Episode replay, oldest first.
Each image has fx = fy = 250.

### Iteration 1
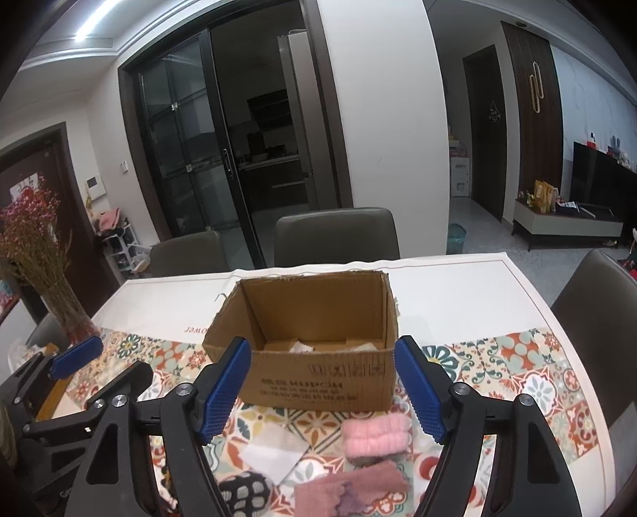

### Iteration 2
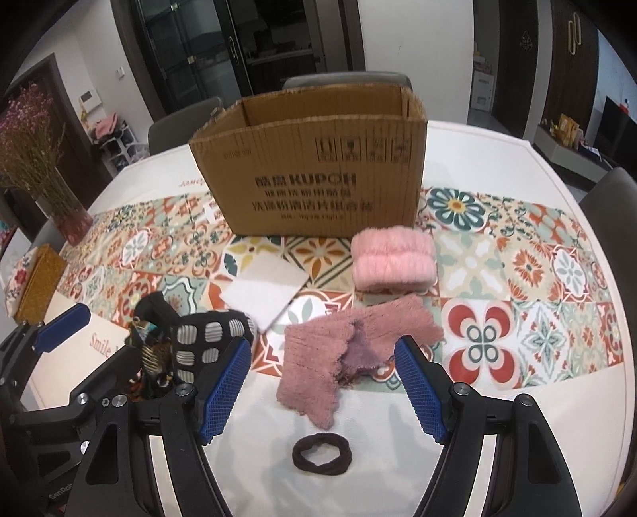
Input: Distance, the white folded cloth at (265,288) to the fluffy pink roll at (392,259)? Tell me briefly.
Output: ~13.9 cm
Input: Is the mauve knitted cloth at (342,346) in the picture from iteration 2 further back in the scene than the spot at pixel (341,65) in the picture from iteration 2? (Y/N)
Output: N.
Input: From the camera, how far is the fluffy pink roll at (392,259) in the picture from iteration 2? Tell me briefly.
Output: Approximately 20.8 cm.
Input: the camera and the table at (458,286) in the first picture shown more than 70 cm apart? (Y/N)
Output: N.
